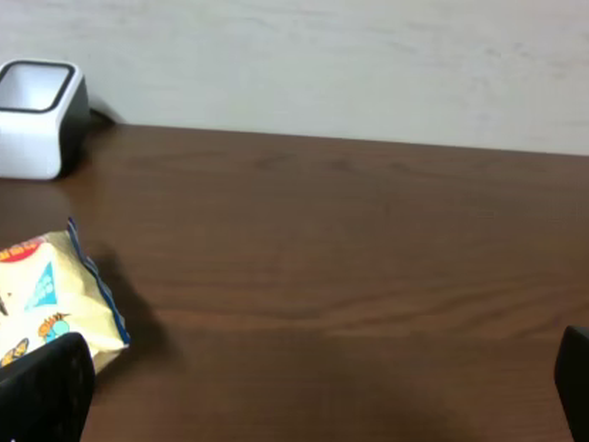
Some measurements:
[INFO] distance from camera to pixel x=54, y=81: 49 centimeters
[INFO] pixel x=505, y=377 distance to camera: 31 centimeters
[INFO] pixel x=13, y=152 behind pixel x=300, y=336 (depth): 13 centimeters
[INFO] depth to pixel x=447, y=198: 51 centimeters
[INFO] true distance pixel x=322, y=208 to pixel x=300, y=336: 18 centimeters
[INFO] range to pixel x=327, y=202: 48 centimeters
